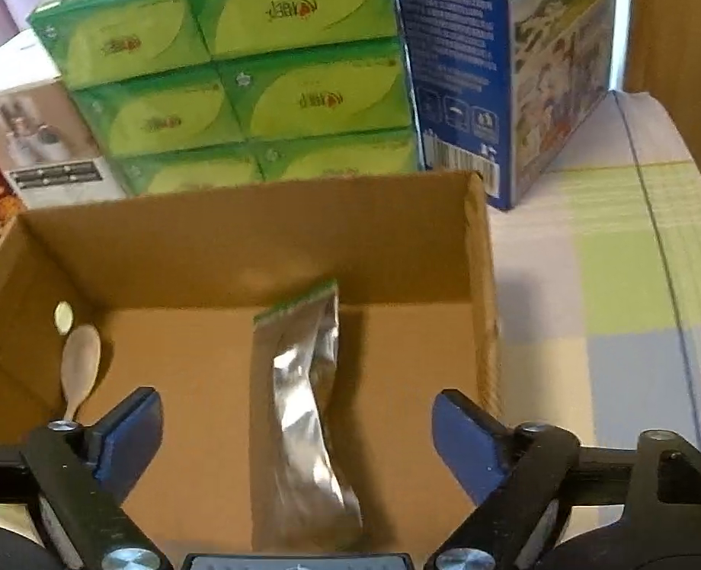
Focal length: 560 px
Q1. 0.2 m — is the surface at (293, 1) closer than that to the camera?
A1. No.

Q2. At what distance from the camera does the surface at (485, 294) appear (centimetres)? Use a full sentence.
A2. Looking through the camera, the surface at (485, 294) is about 26.6 cm away.

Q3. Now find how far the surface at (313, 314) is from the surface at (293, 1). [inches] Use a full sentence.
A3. As the crow flies, the surface at (293, 1) to the surface at (313, 314) is 8.2 in.

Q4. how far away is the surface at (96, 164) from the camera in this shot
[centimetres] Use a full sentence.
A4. The range from the camera to the surface at (96, 164) is 46.8 cm.

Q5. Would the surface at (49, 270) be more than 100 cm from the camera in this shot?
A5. No.

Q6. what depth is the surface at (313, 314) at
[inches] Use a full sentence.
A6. The surface at (313, 314) has a depth from the camera of 15.1 in.

